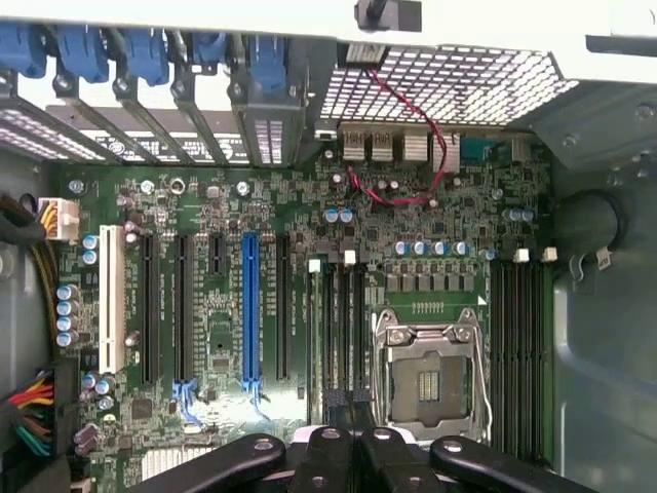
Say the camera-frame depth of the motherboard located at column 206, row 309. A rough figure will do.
Estimated at 0.25 m.
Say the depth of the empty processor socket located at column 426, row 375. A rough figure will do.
Estimated at 0.27 m.
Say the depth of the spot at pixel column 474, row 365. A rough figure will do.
Estimated at 0.27 m.
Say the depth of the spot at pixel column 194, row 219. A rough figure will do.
Estimated at 0.25 m.
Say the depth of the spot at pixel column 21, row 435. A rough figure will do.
Estimated at 0.21 m.
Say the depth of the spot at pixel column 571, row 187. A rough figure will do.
Estimated at 0.26 m.
